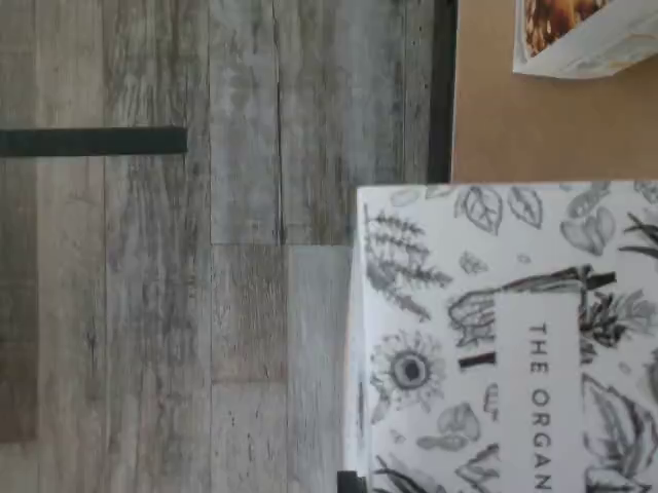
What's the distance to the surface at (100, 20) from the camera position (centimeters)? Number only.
41.9

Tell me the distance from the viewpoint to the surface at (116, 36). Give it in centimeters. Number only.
42.0

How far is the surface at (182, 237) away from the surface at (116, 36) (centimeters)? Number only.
14.1

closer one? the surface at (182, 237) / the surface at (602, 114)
surface at (602, 114)

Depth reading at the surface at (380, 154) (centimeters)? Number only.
42.9

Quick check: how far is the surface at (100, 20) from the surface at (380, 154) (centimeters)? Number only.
20.9

